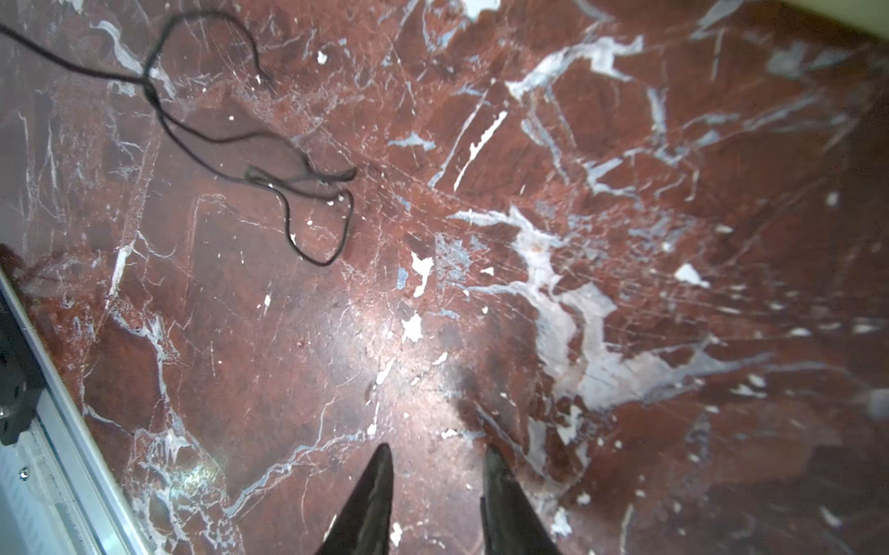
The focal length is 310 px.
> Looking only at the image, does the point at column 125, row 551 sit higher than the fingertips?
No.
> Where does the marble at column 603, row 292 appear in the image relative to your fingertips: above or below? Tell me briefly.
The marble at column 603, row 292 appears above the fingertips in the image.
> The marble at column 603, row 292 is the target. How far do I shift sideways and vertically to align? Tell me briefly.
0.058 m to the right and 0.038 m up should do it.
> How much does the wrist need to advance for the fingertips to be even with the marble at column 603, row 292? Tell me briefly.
Looks like 0.028 m.
